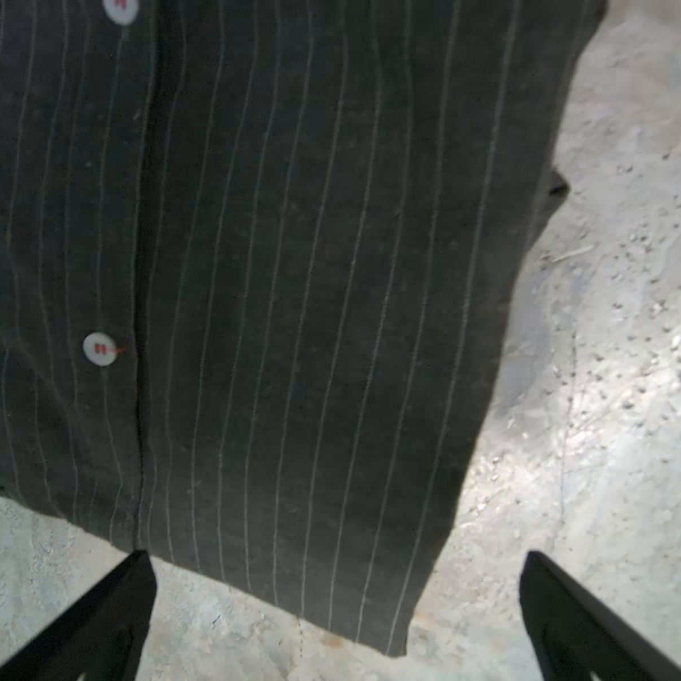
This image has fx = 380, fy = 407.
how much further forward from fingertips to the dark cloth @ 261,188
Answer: Still 5.9cm.
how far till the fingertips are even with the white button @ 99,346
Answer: About 5.9cm.
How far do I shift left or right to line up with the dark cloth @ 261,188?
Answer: From here, 2.0cm to the left.
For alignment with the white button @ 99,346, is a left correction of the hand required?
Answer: Yes
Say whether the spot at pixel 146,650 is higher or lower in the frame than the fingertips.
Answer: In the frame, the spot at pixel 146,650 appears lower than the fingertips.
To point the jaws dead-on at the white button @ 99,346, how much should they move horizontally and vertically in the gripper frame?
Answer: It's 8.1cm to the left and 2.9cm up.
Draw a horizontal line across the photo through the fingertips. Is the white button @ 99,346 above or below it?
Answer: The white button @ 99,346 appears above the fingertips in the photo.
